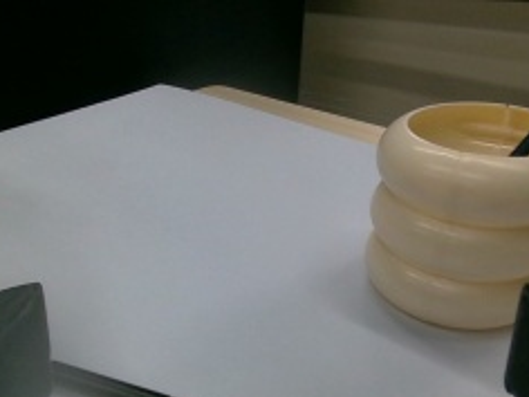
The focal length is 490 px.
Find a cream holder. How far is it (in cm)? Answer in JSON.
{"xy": [471, 205], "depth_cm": 21.9}
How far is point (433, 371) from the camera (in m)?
0.244
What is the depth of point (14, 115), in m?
0.855
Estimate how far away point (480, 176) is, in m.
0.214
